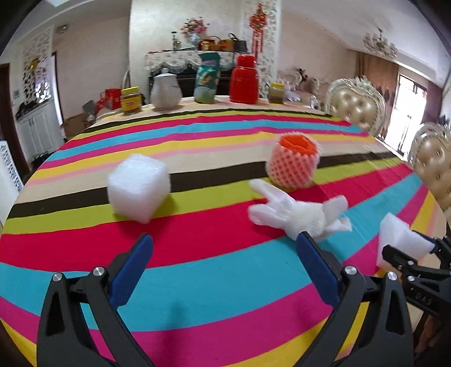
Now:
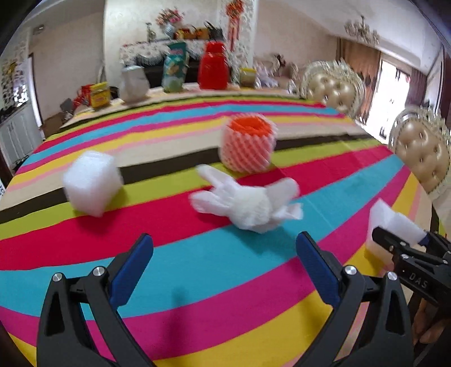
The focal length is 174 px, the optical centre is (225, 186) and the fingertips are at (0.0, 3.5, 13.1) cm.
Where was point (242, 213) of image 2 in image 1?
[299, 225]
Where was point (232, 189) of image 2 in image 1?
[288, 203]
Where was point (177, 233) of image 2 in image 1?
[233, 244]
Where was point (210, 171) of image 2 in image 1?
[264, 185]
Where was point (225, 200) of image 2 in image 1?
[282, 213]
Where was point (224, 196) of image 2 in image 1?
[280, 209]
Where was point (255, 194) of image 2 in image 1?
[310, 209]
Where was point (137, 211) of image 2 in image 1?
[188, 220]
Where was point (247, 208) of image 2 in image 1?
[303, 221]
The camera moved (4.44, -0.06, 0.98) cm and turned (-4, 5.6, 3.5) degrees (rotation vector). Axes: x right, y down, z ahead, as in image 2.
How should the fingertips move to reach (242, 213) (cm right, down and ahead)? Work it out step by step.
Match in image 1: (299, 225)
Lens distortion: too large to triangulate
Estimated depth ~ 16.0 cm
Right of the camera = (x - centre x) * depth / focal length = (242 - 225) * 16.0 / 174 = 1.6 cm
Down from the camera = (y - centre y) * depth / focal length = (213 - 186) * 16.0 / 174 = 2.5 cm
From the fingertips = (right, down, depth) - fingertips = (1.6, 2.5, 16.0) - (0.0, 3.5, 13.1) = (1.6, -1.0, 2.9) cm
Between the fingers? no
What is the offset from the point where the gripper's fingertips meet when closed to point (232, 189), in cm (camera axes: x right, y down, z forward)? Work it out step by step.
Match in image 1: (288, 203)
Lens distortion: too large to triangulate
Estimated depth ~ 17.7 cm
Right of the camera = (x - centre x) * depth / focal length = (232 - 225) * 17.7 / 174 = 0.7 cm
Down from the camera = (y - centre y) * depth / focal length = (189 - 186) * 17.7 / 174 = 0.3 cm
From the fingertips = (right, down, depth) - fingertips = (0.7, 0.3, 17.7) - (0.0, 3.5, 13.1) = (0.7, -3.2, 4.6) cm
Between the fingers? no
